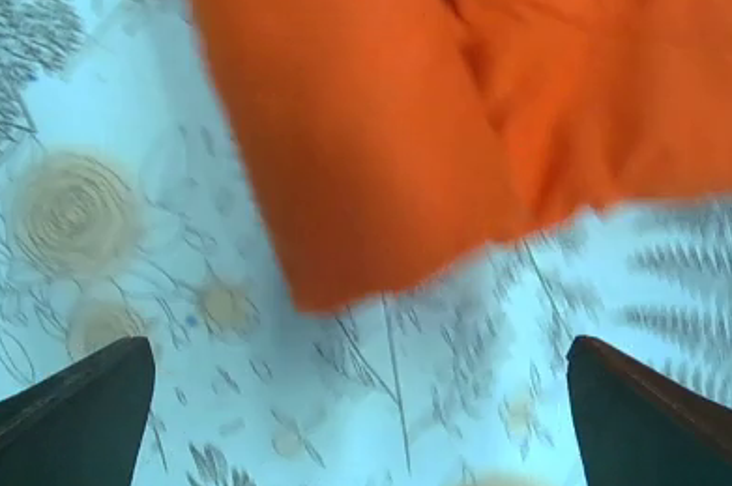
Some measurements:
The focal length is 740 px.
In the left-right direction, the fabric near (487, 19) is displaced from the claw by 3.5 cm right.
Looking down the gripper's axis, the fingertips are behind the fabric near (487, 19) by 10.3 cm.
